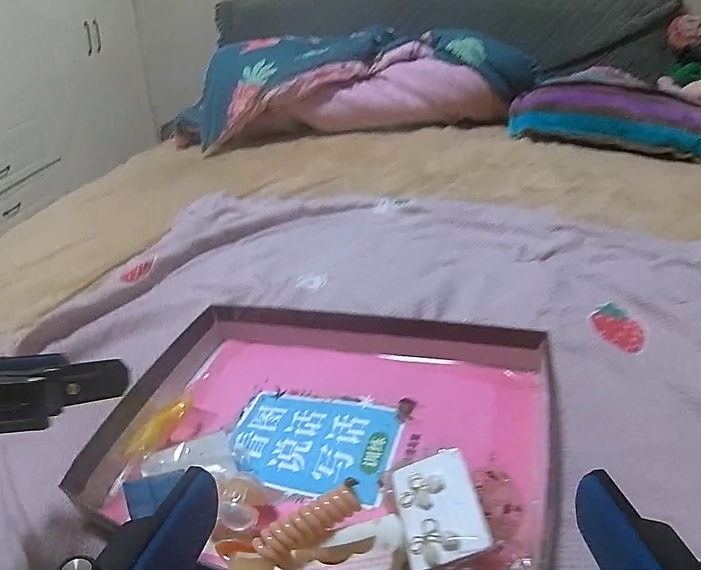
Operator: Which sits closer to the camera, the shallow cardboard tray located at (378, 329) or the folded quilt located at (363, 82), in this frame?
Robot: The shallow cardboard tray.
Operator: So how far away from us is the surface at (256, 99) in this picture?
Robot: 121.0 cm.
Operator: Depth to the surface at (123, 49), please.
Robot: 230.3 cm.
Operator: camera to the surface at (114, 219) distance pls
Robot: 91.7 cm.
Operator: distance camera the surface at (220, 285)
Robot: 50.6 cm.
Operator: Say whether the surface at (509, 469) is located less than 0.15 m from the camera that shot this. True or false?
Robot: False.
